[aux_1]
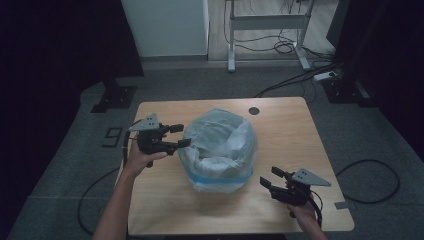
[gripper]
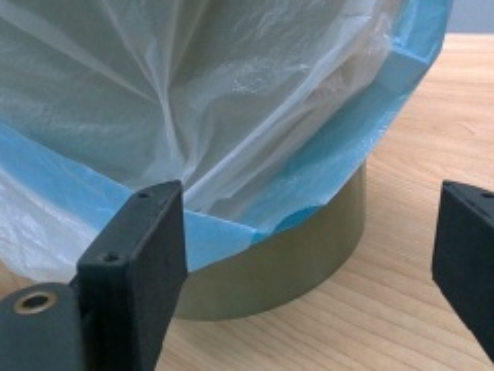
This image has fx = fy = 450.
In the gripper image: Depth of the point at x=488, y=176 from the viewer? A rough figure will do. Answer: 0.28 meters
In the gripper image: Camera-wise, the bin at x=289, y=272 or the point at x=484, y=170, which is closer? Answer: The bin at x=289, y=272
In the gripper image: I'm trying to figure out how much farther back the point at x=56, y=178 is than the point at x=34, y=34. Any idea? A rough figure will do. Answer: 0.03 meters
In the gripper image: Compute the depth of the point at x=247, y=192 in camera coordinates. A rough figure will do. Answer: 0.16 meters
